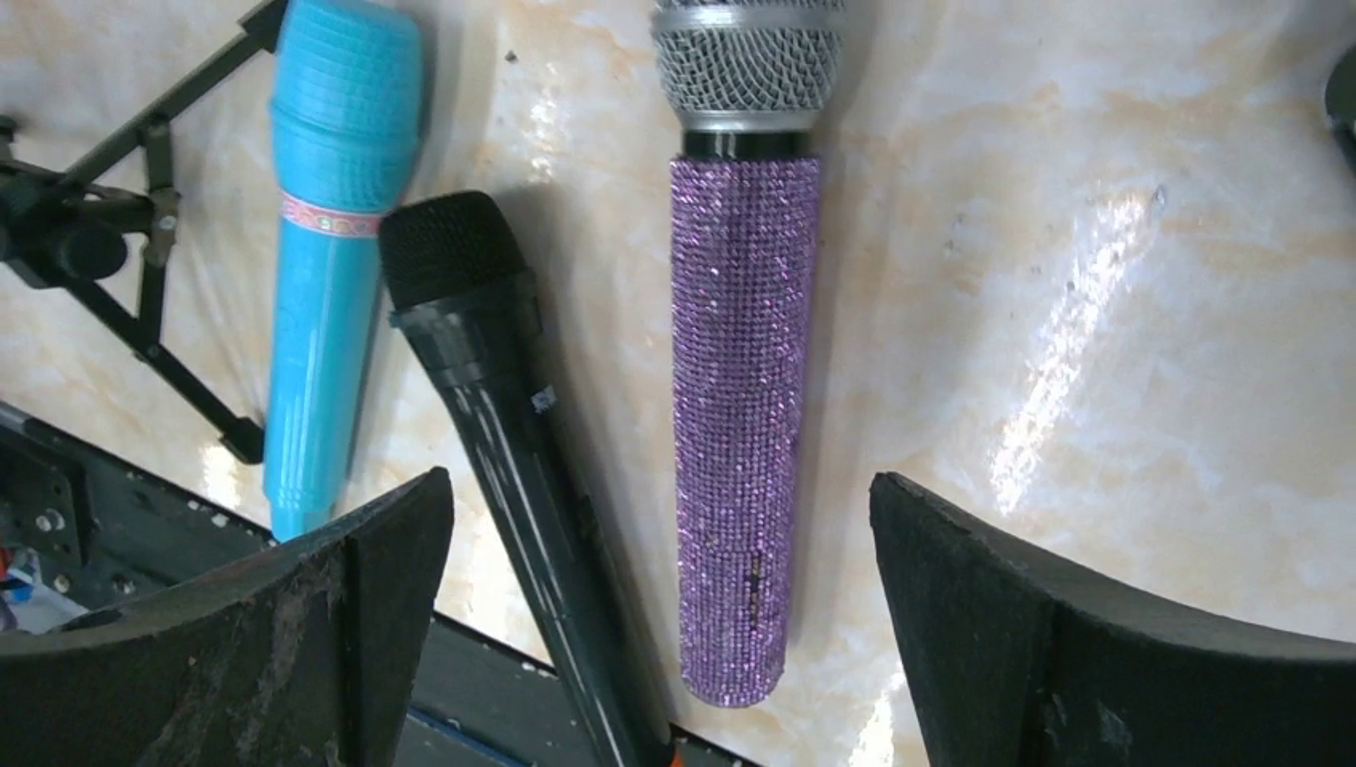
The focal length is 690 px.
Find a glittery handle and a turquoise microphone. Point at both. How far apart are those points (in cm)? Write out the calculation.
Glittery handle: pixel (745, 203), depth ≈ 17.7 cm
Turquoise microphone: pixel (350, 59), depth ≈ 20.5 cm
Gap in the image plane ≈ 12.6 cm
Depth gap = 20.5 − 17.7 = 2.8 cm
Straight-line distance = √(gap in the image plane² + depth gap²) = √(12.6² + 2.8²) = 12.9 cm
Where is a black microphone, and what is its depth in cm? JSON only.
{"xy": [459, 275], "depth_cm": 21.2}
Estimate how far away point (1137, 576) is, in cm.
21.3
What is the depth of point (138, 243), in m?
0.312
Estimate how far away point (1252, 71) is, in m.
0.167
